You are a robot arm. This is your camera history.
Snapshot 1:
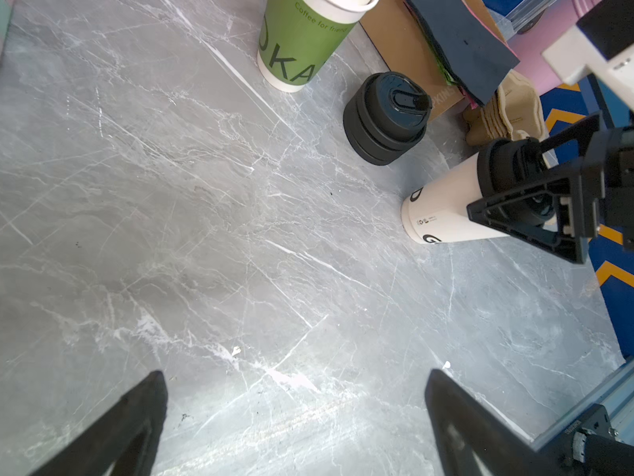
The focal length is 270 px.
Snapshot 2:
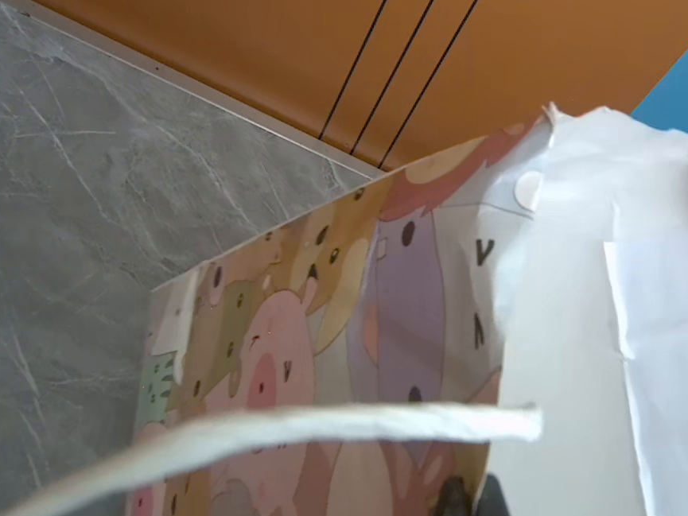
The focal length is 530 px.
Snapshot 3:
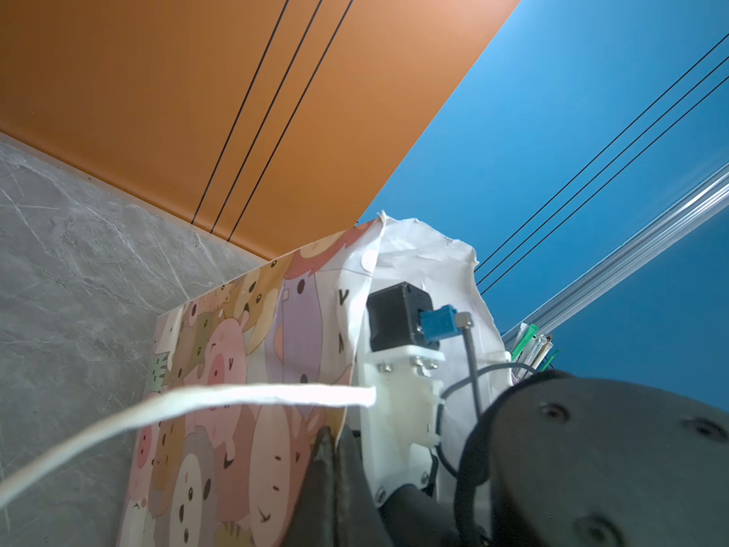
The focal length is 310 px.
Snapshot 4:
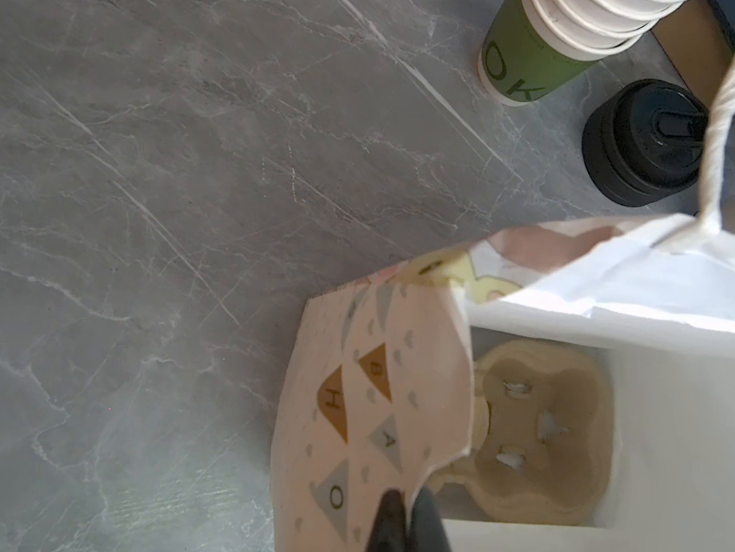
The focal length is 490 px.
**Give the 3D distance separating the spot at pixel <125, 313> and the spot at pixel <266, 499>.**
14.2 cm

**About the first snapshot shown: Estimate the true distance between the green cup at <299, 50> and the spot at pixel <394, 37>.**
18.9 cm

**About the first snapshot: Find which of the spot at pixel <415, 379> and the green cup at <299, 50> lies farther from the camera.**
the spot at pixel <415, 379>

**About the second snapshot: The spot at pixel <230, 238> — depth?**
47.1 cm

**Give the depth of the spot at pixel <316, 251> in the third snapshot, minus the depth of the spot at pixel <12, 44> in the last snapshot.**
-18.5 cm

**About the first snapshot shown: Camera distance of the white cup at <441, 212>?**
29.5 cm

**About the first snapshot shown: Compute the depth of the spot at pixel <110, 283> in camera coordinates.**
18.2 cm

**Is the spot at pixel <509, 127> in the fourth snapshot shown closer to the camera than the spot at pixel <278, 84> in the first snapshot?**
nope

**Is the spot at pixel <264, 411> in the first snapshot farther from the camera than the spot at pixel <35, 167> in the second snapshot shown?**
nope

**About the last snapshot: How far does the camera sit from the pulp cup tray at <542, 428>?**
32.4 cm

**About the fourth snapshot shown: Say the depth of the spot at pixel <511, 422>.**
32.4 cm

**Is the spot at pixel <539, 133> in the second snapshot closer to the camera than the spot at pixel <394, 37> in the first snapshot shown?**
yep

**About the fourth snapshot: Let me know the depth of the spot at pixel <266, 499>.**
33.0 cm

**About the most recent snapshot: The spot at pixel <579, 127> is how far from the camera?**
39.5 cm

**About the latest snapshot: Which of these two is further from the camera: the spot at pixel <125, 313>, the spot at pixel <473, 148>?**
the spot at pixel <473, 148>

